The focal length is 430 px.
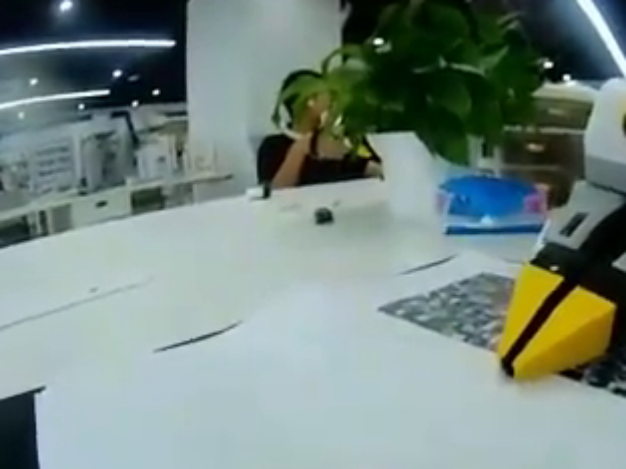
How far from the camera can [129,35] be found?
419.6 centimetres

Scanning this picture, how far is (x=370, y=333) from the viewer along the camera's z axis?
22.6cm

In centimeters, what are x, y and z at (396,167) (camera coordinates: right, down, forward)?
(11.7, -9.7, 59.3)

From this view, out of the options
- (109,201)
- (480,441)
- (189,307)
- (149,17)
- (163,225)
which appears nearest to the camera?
(480,441)

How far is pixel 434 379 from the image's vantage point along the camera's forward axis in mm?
172

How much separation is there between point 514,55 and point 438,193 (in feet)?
0.76

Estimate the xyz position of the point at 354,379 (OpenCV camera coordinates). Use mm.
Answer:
(18, 65, 182)

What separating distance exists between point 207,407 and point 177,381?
1.25 inches

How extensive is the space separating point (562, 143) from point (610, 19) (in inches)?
177.82

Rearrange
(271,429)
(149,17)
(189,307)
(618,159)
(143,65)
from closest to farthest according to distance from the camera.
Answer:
1. (271,429)
2. (618,159)
3. (189,307)
4. (149,17)
5. (143,65)

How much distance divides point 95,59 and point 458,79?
5407 mm

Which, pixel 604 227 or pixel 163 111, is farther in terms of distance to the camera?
pixel 163 111

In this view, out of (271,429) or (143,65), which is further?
(143,65)

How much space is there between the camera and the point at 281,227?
61.5 cm

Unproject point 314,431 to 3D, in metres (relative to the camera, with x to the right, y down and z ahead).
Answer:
(-0.001, 0.074, 0.147)

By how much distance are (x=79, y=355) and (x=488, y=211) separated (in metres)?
0.45

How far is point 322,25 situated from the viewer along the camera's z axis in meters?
3.52

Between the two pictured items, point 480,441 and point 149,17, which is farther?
point 149,17

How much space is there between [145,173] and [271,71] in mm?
1318

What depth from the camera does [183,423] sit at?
15.8cm

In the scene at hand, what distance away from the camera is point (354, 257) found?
40.4cm

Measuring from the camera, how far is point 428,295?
27.8 centimetres

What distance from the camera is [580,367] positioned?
157 millimetres
